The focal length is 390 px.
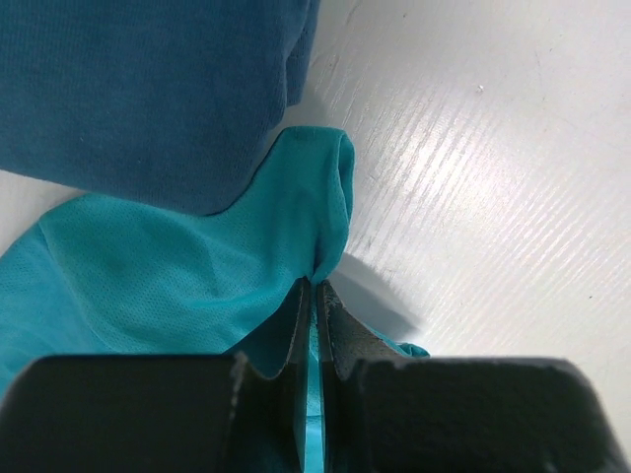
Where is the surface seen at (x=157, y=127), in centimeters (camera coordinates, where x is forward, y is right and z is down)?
(8.7, -3.7, -2.6)

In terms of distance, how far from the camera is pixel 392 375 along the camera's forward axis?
0.108 ft

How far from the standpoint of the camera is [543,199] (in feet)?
0.502

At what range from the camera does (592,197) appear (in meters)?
0.152

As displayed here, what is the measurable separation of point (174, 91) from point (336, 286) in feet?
0.364

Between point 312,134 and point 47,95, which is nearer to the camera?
point 47,95

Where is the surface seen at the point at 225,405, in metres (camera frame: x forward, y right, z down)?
(0.032, -0.008, 0.013)

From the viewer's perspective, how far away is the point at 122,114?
0.277ft

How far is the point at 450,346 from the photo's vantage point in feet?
0.622

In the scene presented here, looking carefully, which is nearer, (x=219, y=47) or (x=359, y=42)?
(x=219, y=47)

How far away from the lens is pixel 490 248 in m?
0.164

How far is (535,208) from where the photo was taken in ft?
0.508

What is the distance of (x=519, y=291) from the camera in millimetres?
174

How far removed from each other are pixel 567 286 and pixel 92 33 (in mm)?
195

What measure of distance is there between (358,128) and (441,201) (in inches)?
1.75

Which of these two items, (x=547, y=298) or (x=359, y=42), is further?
(x=547, y=298)

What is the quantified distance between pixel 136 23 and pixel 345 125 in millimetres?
78

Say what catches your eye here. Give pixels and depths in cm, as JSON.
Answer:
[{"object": "teal cloth", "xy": [196, 276], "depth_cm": 15.2}]
